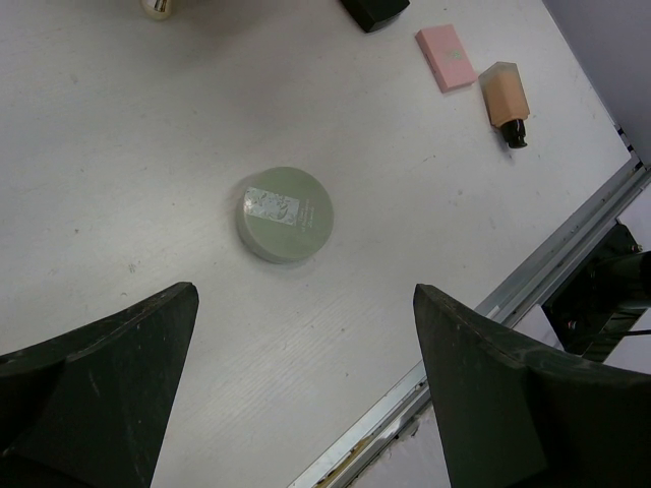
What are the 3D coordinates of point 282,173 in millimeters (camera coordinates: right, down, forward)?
(-29, -60, 321)

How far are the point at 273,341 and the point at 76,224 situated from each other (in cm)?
16.8

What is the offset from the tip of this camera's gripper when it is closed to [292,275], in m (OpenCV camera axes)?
(-0.016, 0.006, 0.188)

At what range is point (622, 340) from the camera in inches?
19.70

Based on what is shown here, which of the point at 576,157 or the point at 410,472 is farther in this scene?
the point at 576,157

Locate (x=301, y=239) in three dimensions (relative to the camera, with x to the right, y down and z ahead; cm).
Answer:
(-1.3, -0.7, 31.7)

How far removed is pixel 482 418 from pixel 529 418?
2.1 centimetres

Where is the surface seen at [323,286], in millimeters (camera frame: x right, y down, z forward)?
(5, 33, 347)

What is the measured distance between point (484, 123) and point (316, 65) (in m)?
0.21

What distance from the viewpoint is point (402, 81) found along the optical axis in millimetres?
430

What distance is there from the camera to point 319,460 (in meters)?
0.32

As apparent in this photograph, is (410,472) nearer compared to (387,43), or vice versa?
(410,472)

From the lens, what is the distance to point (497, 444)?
8.0cm

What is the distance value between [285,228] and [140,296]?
0.12m

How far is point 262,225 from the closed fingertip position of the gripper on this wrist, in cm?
16.5

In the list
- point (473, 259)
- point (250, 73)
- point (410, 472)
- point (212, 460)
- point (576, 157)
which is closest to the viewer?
point (212, 460)

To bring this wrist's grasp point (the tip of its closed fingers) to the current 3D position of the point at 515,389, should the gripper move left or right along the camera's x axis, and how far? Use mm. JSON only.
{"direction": "right", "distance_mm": 42}

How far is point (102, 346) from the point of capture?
0.09 meters

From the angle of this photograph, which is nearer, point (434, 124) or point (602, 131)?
point (434, 124)

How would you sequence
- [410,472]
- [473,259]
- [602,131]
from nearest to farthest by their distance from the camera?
[410,472]
[473,259]
[602,131]

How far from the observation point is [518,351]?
0.273 ft

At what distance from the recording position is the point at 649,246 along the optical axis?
0.55 metres

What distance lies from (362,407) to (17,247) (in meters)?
0.29

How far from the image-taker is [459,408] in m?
0.10

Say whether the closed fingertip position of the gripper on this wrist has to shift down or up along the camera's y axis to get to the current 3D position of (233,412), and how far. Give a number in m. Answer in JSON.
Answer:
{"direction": "down", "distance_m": 0.107}

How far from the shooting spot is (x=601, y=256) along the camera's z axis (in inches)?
19.33

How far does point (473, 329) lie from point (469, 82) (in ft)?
1.46
